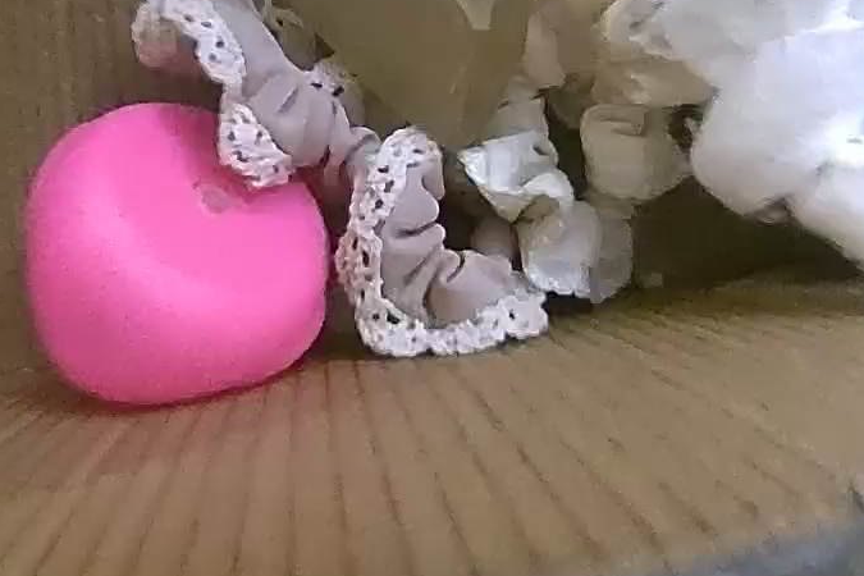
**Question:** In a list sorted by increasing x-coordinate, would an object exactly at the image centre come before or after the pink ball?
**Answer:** after

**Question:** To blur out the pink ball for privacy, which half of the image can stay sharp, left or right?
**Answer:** right

